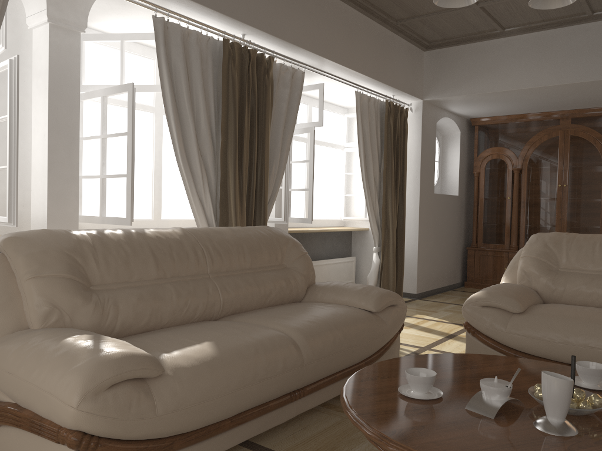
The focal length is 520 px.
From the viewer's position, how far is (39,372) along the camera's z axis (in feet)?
5.28

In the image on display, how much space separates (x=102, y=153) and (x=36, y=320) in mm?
1842

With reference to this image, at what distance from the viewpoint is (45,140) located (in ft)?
10.3

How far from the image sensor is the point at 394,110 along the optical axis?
568 cm

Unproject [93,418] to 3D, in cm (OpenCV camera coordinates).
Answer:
(-60, 56, 150)

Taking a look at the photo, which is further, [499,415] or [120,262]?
[120,262]

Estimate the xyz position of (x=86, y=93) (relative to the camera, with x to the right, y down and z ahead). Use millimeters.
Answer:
(-1502, -922, 3643)

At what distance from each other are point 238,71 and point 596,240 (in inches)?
105

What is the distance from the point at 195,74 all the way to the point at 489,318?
8.05ft

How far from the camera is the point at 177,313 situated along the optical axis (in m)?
2.39

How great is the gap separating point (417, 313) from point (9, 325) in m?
3.98

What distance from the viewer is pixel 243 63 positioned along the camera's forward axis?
3.80 metres

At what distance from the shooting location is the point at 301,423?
2.47 metres

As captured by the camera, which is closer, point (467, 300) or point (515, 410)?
point (515, 410)

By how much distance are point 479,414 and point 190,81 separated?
2.81 meters

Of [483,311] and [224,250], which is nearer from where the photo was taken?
[224,250]

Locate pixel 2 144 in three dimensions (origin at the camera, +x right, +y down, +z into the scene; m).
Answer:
(-1.87, -0.51, 3.26)

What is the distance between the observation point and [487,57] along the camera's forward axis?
5.54 metres

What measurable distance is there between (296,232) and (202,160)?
186cm

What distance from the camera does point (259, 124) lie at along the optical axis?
398cm

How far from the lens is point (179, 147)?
3447 mm

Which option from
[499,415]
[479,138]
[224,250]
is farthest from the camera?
[479,138]

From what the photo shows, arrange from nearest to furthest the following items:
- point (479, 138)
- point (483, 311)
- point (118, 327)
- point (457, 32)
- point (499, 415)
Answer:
point (499, 415) < point (118, 327) < point (483, 311) < point (457, 32) < point (479, 138)
